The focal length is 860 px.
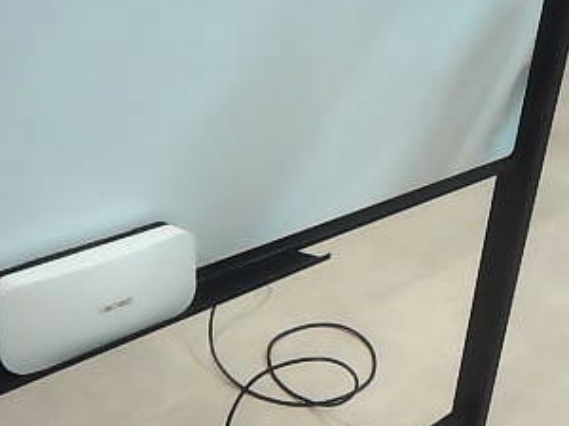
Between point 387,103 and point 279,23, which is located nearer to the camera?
point 279,23

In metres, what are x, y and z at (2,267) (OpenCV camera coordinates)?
(-0.158, 0.032, 0.511)

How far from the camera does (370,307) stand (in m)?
1.795

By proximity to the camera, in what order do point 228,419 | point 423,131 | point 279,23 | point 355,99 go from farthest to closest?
point 228,419
point 423,131
point 355,99
point 279,23

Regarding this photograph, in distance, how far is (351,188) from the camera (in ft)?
2.251

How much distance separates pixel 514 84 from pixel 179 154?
364 mm

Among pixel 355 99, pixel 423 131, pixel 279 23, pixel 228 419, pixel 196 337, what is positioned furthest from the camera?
pixel 196 337

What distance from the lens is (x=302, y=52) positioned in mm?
597

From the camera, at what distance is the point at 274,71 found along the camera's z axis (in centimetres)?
58.7

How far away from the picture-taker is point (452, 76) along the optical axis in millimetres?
715

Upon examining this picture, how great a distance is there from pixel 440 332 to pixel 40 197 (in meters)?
1.318

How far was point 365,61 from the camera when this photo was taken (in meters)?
0.641

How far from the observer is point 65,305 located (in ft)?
1.687

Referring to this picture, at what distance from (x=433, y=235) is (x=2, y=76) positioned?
66.67 inches

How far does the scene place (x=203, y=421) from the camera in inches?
58.16

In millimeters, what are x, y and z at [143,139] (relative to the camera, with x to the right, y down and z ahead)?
(-84, -44, 540)

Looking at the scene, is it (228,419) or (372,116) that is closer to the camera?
(372,116)

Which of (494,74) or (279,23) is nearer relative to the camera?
(279,23)

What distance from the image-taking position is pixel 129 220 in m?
0.557

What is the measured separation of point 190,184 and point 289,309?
122.4 cm

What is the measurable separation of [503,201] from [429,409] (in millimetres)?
735

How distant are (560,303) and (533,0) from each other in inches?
47.42

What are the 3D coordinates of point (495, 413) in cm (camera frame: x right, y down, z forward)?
(38.0, 36.2, 150.0)
